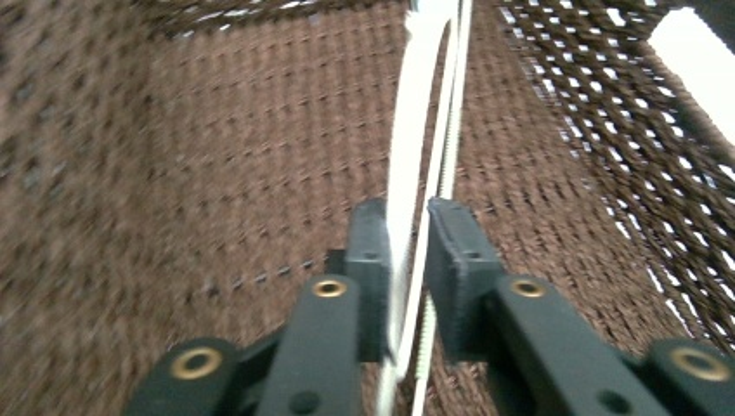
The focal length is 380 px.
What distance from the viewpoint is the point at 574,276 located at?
20.5 centimetres

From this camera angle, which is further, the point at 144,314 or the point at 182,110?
the point at 182,110

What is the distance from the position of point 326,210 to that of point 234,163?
0.201 feet

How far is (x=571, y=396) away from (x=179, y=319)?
183mm

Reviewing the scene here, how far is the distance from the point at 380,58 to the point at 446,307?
0.22m

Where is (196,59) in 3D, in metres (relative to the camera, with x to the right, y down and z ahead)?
(-0.113, -0.098, 0.247)

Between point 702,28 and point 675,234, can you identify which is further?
point 675,234

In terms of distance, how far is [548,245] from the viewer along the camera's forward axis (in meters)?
0.21

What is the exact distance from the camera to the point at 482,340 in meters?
0.08

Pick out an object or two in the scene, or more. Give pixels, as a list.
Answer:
- hanger [408, 165]

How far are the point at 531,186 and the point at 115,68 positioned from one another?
23.3 centimetres

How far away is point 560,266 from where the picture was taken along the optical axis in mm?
207

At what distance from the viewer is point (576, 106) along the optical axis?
0.771 feet

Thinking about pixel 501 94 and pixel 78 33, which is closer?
pixel 78 33

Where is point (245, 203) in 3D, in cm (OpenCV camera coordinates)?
(-6.9, -0.2, 21.1)

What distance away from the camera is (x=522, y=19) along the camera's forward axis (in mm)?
264

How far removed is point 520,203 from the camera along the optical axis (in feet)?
0.72

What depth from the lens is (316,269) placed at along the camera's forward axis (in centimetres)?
19.9
